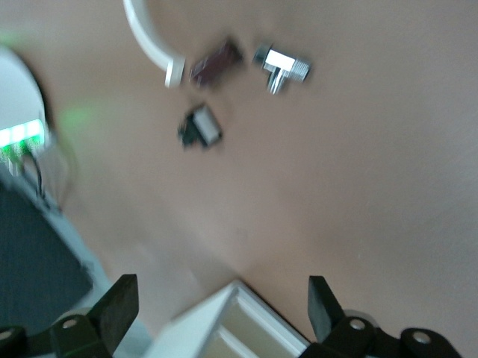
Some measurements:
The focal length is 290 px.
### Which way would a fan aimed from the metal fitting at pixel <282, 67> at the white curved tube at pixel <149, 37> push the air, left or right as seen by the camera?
left

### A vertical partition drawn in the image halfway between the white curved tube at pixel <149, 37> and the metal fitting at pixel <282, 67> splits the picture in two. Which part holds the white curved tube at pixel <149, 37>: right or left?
left

